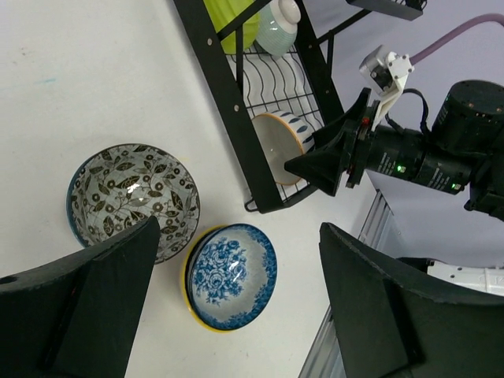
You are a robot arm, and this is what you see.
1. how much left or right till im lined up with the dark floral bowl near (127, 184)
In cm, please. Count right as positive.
-12.6
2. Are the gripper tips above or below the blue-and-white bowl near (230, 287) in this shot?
above
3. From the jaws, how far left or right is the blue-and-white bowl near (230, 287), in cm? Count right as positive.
-2.1
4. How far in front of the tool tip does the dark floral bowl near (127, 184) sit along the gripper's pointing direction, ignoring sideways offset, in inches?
5.1
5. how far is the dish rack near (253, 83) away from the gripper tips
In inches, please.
16.3
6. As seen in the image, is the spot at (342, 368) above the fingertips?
no
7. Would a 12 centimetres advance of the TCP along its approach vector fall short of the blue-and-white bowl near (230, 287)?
no
